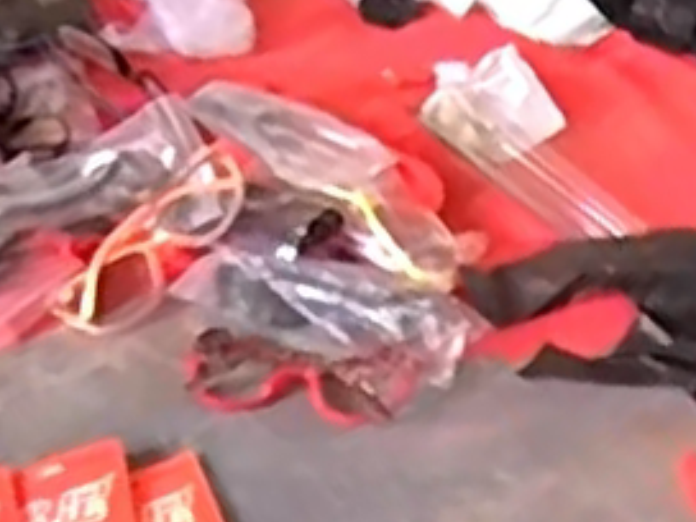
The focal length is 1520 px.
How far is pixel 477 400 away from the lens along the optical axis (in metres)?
0.883

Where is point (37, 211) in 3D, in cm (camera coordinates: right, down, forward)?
(-18.3, -3.0, 94.8)

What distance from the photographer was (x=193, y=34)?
1.116 meters

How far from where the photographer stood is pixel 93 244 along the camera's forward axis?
0.950 m

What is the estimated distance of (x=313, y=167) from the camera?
3.037ft

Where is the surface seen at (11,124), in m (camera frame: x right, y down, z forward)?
(-0.220, -0.091, 1.051)

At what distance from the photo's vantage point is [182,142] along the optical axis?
3.169ft

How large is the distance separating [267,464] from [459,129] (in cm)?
31.8

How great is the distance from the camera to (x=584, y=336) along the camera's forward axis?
0.916 meters

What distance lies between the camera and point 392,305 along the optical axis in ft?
3.000

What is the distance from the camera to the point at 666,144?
1038 millimetres

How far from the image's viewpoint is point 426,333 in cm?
90.6

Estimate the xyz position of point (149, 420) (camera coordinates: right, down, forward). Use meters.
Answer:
(-0.109, 0.090, 0.882)
